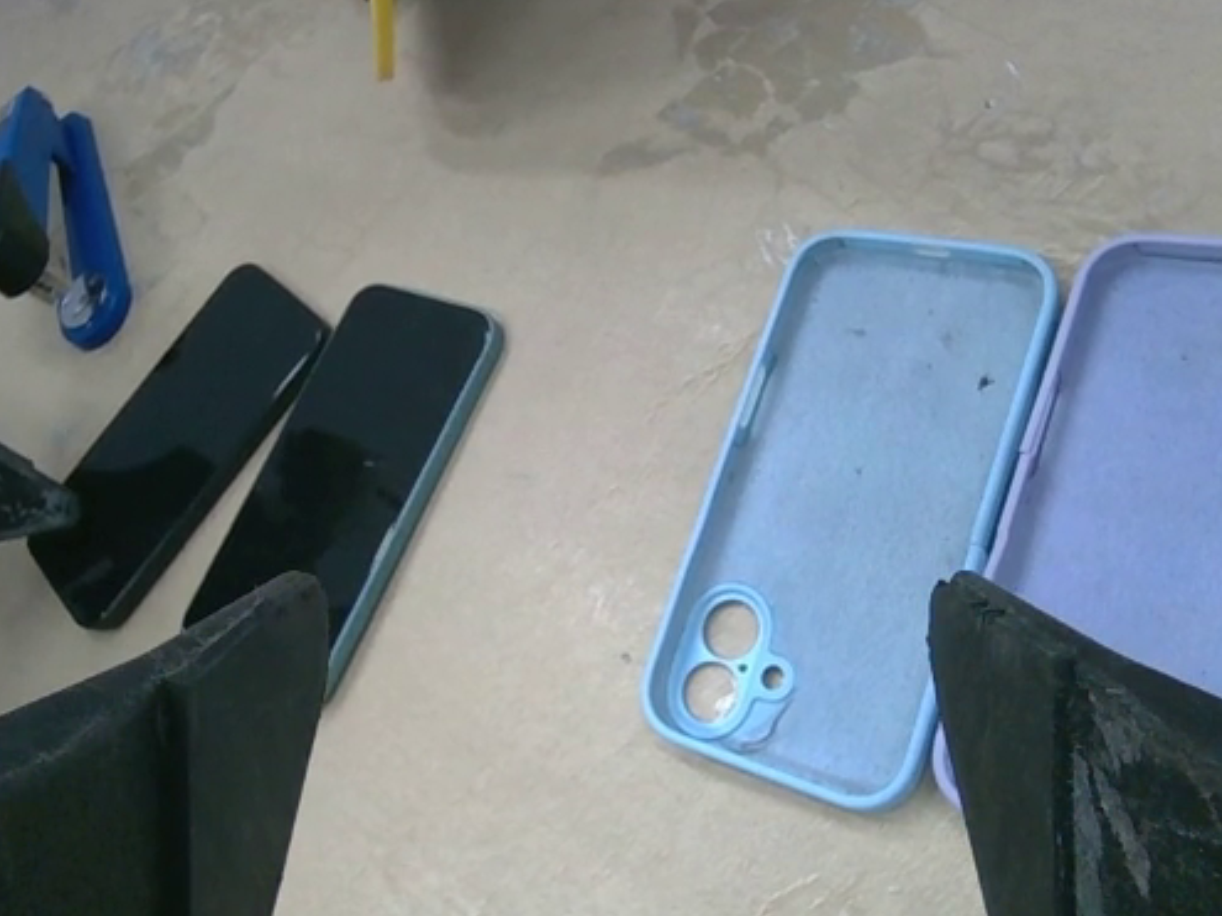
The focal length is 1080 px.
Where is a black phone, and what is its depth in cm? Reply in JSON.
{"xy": [208, 403], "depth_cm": 40.9}
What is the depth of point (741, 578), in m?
0.29
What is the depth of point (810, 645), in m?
0.28
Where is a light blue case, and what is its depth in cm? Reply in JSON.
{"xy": [862, 472], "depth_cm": 28.9}
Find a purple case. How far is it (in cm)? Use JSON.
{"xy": [1191, 527], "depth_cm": 24.7}
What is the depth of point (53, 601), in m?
0.42
